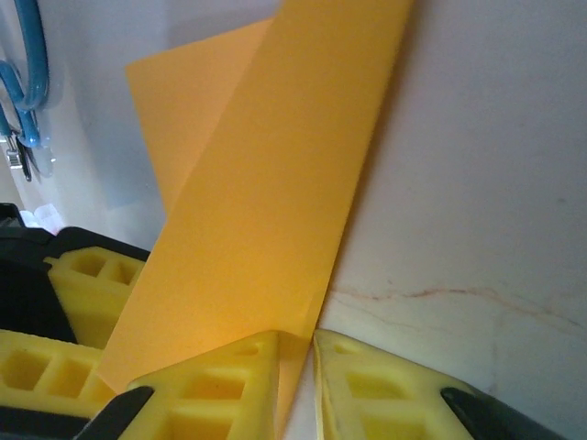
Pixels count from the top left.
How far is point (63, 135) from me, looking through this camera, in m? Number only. 0.228
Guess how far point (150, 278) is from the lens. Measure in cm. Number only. 10.6
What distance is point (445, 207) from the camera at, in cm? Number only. 5.7
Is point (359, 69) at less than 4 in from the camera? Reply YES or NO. YES.
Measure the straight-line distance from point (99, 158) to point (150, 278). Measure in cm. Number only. 10.9
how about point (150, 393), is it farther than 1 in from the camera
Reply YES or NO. YES.
